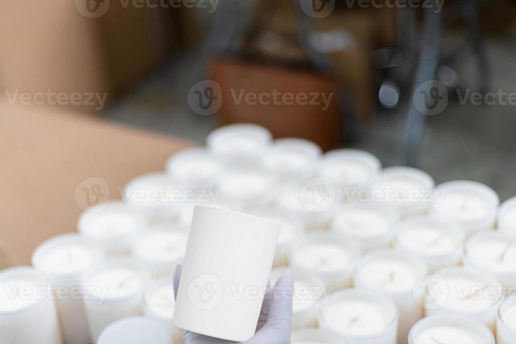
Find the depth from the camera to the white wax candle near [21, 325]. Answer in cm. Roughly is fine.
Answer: ~85 centimetres
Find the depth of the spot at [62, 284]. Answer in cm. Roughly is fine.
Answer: ~92 centimetres
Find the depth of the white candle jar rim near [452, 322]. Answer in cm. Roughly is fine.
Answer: ~83 centimetres
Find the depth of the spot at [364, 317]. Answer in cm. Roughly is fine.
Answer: ~86 centimetres
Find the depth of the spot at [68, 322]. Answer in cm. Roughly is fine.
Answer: ~92 centimetres
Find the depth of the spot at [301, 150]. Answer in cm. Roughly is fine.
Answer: ~115 centimetres
